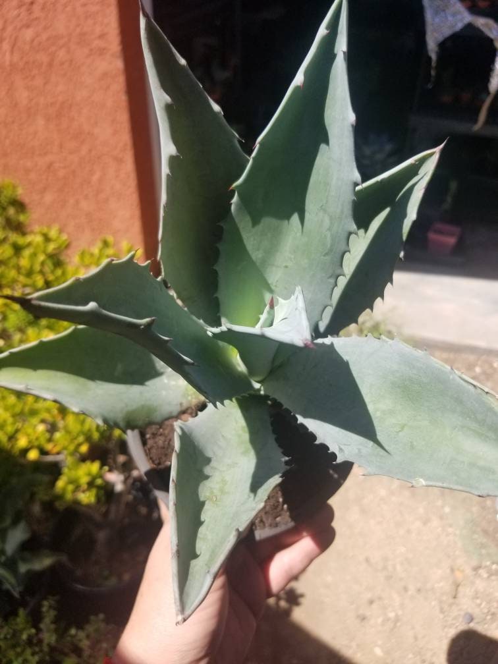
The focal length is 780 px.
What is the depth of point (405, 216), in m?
0.546
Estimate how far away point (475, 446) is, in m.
0.494
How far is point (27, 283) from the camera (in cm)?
64.9
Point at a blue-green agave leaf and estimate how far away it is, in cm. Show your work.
Location: (189, 173)
Edge pixels: (144, 14), (208, 322)
Span in the image = sqrt((208 - 144)**2 + (322 - 14)**2) = 315 px
True span ~ 21.0 cm
Distance = focal length * true span / span in the image = 780 * 21.0 / 315 = 52.0 cm
